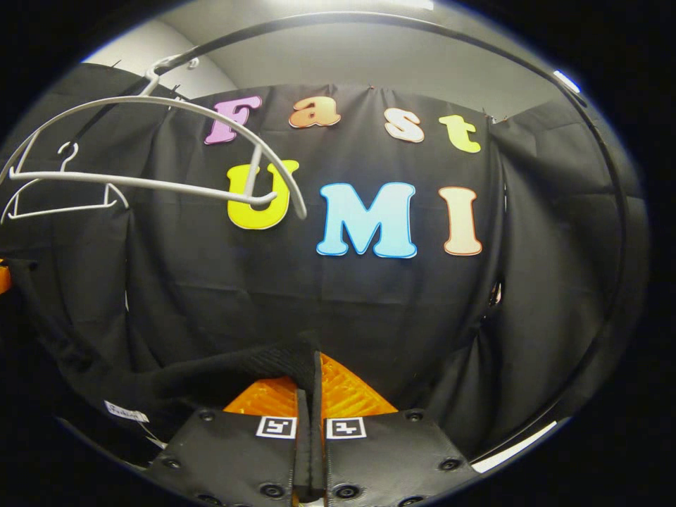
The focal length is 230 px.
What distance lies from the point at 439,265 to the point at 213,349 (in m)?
0.95

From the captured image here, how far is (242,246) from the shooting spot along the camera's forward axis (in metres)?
0.77

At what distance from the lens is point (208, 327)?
73.7 cm

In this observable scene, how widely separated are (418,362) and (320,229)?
698mm

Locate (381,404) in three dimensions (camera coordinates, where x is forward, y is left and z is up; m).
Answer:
(0.073, -0.021, -0.071)

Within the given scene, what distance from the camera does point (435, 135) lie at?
2.691 ft

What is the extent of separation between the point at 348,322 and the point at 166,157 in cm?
119.3

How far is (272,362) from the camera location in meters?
0.10

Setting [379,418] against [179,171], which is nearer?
[379,418]

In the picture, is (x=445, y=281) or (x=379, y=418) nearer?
(x=379, y=418)

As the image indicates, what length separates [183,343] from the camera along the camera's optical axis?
71.9 centimetres

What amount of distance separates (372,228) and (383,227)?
3.8 cm

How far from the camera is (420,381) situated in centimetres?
77.7

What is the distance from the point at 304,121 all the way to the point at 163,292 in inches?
41.24

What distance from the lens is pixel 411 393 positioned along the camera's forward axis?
0.79 meters

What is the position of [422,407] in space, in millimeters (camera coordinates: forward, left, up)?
(775, -431, -815)

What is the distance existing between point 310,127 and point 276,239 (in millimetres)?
581

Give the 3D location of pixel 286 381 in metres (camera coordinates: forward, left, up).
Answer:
(0.097, 0.025, -0.076)

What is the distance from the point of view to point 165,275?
71.9 cm

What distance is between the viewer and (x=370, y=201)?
78.9cm
